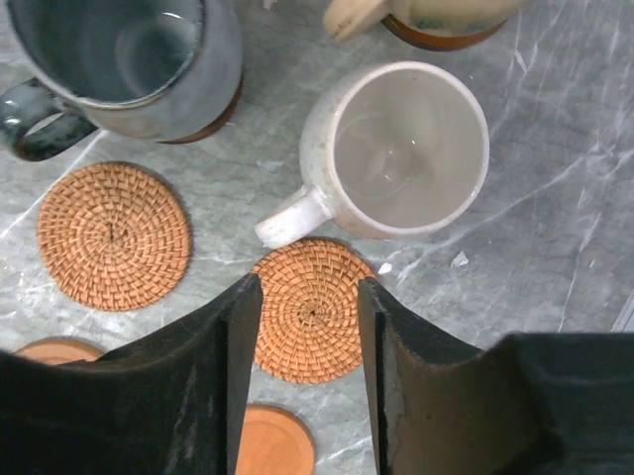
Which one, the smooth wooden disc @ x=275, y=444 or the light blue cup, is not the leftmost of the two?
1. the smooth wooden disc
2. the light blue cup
1
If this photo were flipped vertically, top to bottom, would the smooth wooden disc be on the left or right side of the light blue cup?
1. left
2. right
2
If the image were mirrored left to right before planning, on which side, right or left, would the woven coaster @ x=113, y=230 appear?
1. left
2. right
2
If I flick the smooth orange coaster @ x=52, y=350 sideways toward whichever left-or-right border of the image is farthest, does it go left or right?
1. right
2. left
1
